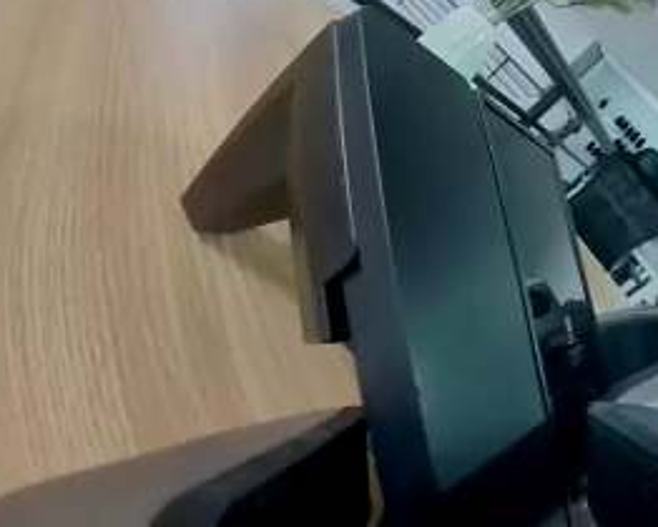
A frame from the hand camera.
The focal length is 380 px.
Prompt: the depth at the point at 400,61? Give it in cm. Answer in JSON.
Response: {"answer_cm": 9.3}

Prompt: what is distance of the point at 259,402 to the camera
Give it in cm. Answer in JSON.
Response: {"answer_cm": 12.3}

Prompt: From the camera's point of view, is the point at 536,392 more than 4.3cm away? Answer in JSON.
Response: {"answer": true}

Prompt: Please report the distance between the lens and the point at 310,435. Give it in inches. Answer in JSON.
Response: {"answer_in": 3.9}

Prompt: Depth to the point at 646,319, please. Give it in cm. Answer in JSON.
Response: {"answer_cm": 14.2}

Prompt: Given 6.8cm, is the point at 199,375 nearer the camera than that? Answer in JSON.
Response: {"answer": false}

